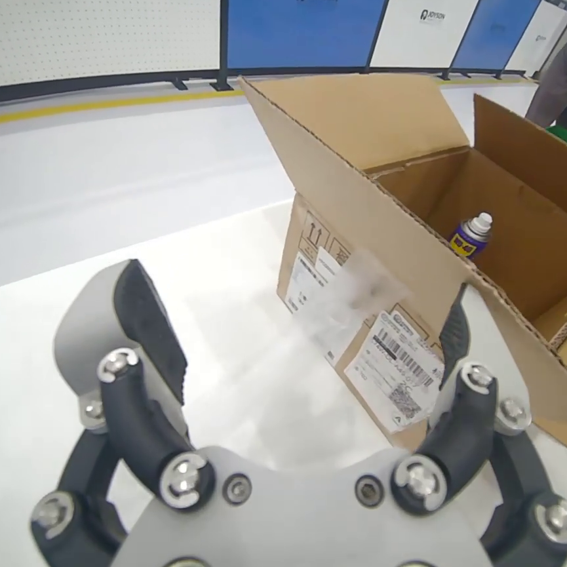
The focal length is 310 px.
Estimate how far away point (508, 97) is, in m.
3.524
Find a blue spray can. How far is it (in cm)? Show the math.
Pixel: (469, 236)
Opposite edges: (462, 223), (485, 246)
Span in the image = sqrt((485 - 462)^2 + (246 - 223)^2) = 33 px
Physical span ≈ 4.1 cm
Distance = focal length * physical span / span in the image = 310 * 4.1 / 33 = 38.5 cm
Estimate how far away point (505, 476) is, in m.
0.075
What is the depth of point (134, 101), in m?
1.880
